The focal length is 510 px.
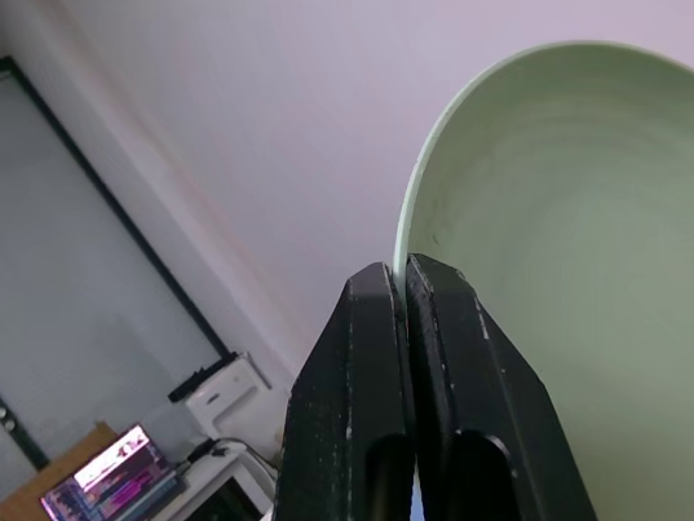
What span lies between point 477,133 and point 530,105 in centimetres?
2.3

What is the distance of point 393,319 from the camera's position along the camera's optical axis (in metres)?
0.075

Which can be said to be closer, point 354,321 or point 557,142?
point 354,321

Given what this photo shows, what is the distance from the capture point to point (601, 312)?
0.140 metres

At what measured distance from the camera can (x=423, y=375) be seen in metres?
0.073

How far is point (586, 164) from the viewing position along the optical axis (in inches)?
5.87

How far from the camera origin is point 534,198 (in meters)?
0.140

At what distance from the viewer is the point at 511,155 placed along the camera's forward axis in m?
0.135

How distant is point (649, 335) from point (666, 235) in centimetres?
3.6

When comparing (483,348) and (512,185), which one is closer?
(483,348)

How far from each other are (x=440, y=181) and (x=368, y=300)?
2.05 inches

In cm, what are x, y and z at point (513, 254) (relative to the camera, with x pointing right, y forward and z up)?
(4.4, 13.4, 0.2)

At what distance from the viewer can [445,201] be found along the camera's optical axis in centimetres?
12.2

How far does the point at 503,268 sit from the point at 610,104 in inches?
2.58

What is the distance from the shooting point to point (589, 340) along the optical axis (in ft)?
0.445

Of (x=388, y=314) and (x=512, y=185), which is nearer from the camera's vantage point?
(x=388, y=314)

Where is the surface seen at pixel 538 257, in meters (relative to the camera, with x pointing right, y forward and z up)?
(0.052, 0.137, 0.001)

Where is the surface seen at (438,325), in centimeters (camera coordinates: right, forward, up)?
(1.3, 7.3, -0.9)

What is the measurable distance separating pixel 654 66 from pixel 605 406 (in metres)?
0.103

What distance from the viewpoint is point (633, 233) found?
0.153m

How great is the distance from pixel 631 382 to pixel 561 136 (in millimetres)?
70
